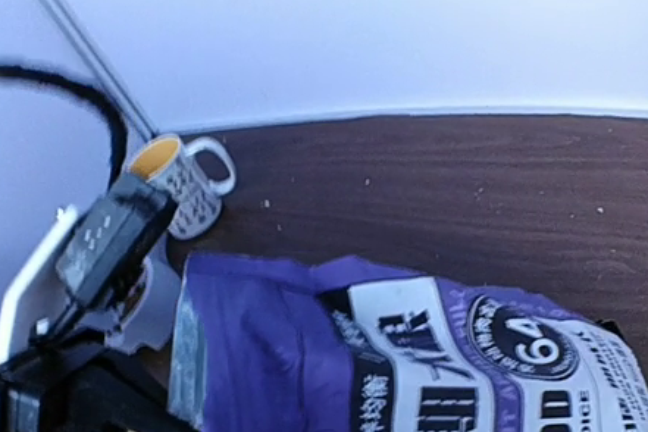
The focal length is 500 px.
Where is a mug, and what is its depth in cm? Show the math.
Position in the image: (166, 162)
Opposite edges: (162, 136), (216, 220)
Apparent size = √((216 - 162)² + (220 - 136)²) = 100 px
Real size ≈ 13.7 cm
Distance = focal length · real size / apparent size = 500 · 13.7 / 100 = 68.5 cm
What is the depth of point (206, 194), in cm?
65.3
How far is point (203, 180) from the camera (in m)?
0.65
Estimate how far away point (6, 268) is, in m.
0.74
